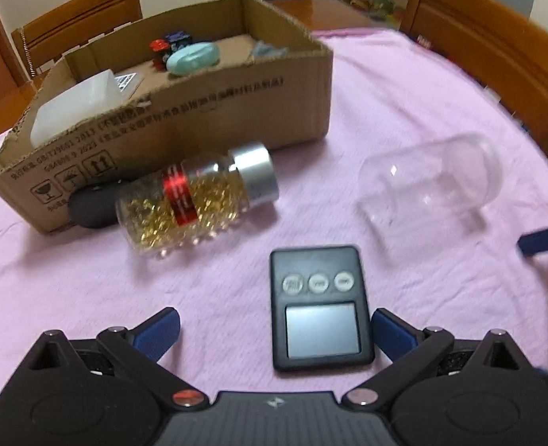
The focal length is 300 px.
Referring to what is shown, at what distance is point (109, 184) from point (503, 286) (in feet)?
0.892

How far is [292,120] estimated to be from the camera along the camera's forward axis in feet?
0.655

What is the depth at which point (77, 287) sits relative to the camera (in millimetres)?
171

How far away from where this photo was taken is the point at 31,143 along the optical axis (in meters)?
0.190

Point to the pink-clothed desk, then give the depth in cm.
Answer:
[60, 283], 17.2 cm

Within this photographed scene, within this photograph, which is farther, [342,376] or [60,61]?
[60,61]

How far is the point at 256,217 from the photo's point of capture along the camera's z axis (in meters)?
0.193

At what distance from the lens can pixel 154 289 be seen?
0.169 meters

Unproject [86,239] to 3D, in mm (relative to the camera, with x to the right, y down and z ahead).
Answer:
(-142, 11, 191)

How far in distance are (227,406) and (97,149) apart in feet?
0.558

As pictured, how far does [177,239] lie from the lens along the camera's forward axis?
167mm

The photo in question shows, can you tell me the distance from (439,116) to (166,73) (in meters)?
0.296

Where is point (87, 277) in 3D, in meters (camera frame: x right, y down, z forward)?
(-0.130, 0.036, 0.175)

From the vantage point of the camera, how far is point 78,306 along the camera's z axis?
0.534 ft

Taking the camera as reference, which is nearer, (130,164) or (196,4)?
(130,164)

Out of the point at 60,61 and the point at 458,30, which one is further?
the point at 458,30

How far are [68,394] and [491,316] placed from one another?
211mm

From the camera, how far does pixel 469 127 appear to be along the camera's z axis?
23.7 centimetres
